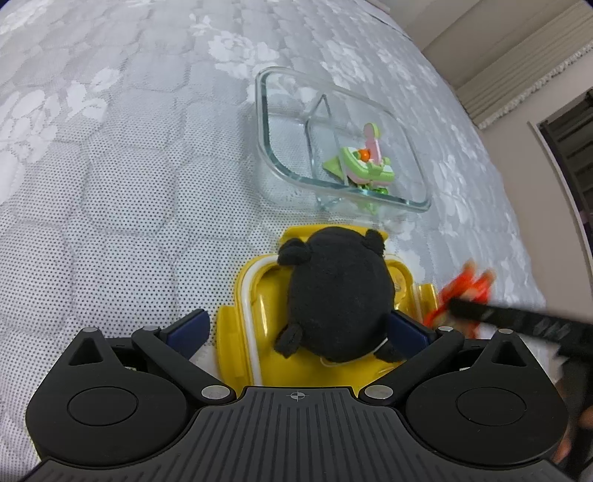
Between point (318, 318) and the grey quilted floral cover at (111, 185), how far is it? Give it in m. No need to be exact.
Roughly 0.16 m

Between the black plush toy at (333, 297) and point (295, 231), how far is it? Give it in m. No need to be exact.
Roughly 0.08 m

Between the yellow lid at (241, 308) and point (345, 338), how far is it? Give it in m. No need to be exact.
Roughly 0.07 m

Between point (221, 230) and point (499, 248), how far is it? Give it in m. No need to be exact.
Roughly 0.54 m

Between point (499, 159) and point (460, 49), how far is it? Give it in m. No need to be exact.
Roughly 0.71 m

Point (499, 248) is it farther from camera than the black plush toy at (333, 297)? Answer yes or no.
Yes

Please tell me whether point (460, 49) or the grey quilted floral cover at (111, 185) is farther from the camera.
Point (460, 49)

